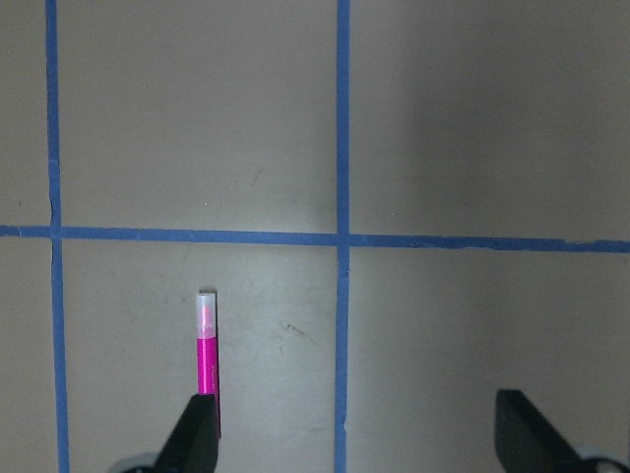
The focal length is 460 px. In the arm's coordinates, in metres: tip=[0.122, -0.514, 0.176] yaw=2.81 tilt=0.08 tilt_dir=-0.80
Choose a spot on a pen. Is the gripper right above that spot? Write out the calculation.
Pen: at (206, 360)
Spot straight below the gripper: (351, 296)
Offset right in the picture ≈ -0.115 m
Offset up in the picture ≈ -0.051 m
Picture right, in the arm's axes = (cos(yaw), sin(yaw)) = (cos(2.81), sin(2.81)) = (-0.946, 0.326)
Picture up, in the arm's axes = (-sin(yaw), cos(yaw)) = (-0.326, -0.946)
Move = offset right * picture right + offset up * picture up = -0.115 * (-0.946, 0.326) + (-0.051) * (-0.326, -0.946) = (0.125, 0.011) m
New position = tip + move = (0.122, -0.514) + (0.125, 0.011) = (0.247, -0.503) m
Distance to move = sqrt(0.125^2 + 0.011^2) = 0.125 m
Lined up (within 0.02 m)? 0.125 >= 0.02, so no
